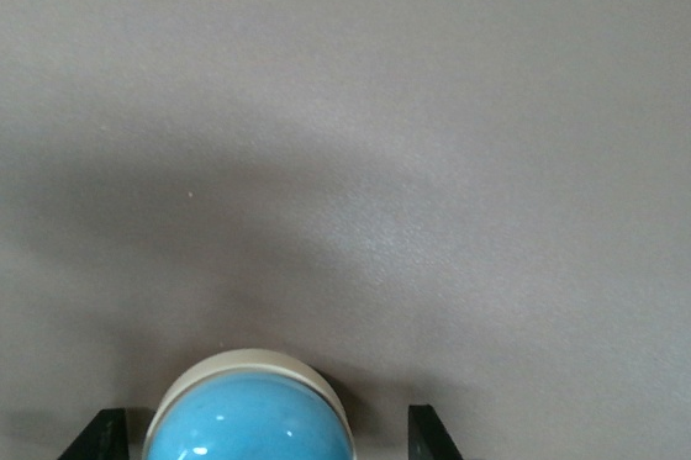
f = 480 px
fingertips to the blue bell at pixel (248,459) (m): 0.05
